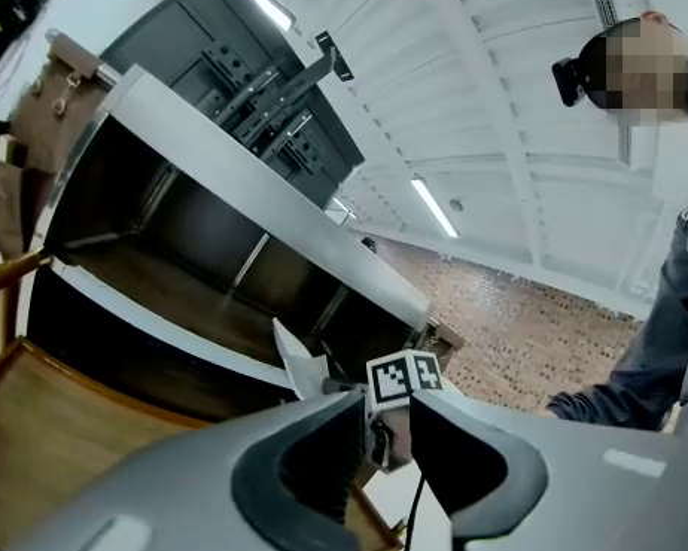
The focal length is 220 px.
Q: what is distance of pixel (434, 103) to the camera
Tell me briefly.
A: 1.96 meters from the camera.
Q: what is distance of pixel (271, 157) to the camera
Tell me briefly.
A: 0.83 meters from the camera.
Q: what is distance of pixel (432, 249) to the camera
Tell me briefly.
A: 4.26 meters from the camera.
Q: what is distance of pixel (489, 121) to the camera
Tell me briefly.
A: 1.68 meters from the camera.
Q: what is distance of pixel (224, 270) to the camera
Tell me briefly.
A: 0.73 meters from the camera.
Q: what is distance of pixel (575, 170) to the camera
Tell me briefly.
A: 1.31 meters from the camera.
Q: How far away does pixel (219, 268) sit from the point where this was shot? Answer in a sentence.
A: Pixel (219, 268) sits about 0.72 meters away.
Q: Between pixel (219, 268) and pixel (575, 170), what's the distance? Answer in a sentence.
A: I get 2.76 meters.
